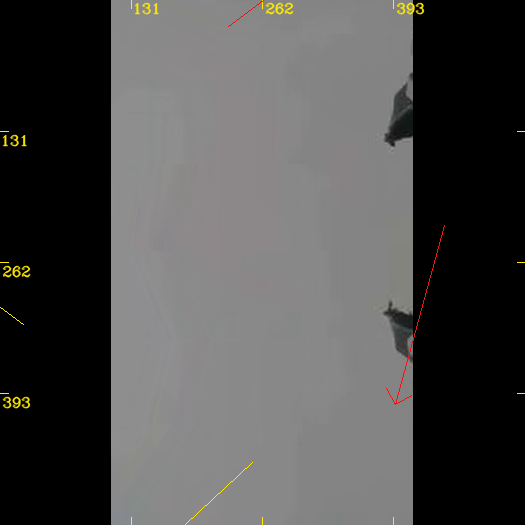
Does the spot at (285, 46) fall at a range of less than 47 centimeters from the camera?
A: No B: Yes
A
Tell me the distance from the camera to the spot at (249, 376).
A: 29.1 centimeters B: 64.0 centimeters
B
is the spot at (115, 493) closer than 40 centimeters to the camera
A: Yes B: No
B
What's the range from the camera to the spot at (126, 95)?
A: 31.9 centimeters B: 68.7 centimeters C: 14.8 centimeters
B
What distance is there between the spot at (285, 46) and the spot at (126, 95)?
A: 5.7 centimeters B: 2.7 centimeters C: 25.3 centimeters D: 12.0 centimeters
C
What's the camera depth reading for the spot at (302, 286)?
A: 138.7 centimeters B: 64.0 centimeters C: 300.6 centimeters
B
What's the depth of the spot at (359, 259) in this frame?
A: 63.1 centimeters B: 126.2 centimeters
A
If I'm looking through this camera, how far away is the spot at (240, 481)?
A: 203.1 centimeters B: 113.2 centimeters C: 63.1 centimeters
C
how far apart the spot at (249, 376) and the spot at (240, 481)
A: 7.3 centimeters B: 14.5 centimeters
B
